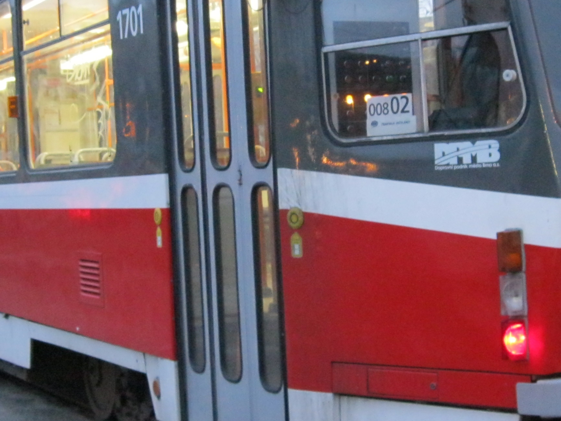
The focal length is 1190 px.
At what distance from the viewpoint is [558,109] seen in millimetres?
4378

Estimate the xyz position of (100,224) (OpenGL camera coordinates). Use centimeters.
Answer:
(-105, -8, -695)

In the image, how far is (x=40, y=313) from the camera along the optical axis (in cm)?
807

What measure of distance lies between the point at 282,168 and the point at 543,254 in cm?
134

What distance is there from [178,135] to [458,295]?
2052 mm

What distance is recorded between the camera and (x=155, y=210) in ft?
20.5

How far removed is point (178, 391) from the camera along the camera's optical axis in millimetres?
6111

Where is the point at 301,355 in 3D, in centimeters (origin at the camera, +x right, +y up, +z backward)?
(9, -62, -512)

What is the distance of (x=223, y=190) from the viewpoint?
5684 millimetres

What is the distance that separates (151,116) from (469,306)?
93.1 inches

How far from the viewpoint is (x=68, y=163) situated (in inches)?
296

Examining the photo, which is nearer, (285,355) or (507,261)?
(507,261)

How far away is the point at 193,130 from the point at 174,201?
0.42 metres

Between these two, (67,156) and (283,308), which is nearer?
(283,308)

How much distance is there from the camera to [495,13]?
447 cm

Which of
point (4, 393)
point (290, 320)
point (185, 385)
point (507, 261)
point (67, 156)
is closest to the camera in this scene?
point (507, 261)

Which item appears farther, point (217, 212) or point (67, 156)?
point (67, 156)

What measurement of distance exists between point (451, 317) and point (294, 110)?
3.80 feet

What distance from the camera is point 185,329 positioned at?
6.08 meters

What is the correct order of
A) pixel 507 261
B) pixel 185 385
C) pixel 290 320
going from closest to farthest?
pixel 507 261
pixel 290 320
pixel 185 385

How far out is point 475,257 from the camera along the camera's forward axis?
14.8ft

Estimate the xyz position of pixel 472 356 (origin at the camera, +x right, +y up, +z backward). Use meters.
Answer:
(0.73, -0.56, -4.53)

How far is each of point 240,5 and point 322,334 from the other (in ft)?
5.17
